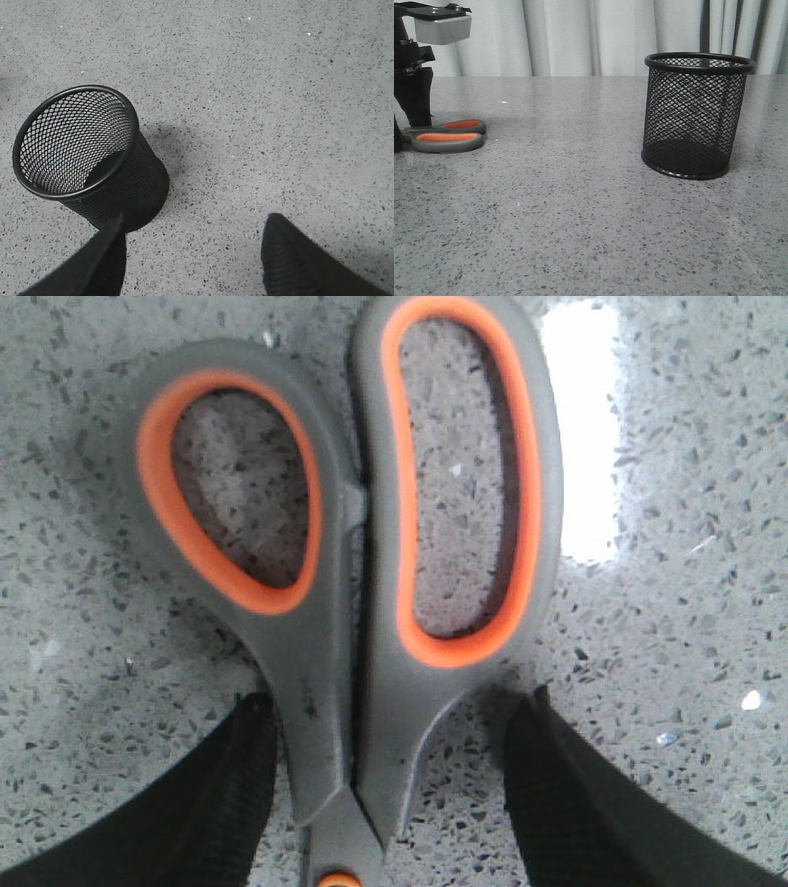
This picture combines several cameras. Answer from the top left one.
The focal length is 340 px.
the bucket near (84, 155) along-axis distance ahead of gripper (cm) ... 19.2
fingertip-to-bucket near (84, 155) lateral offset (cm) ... left: 9.9
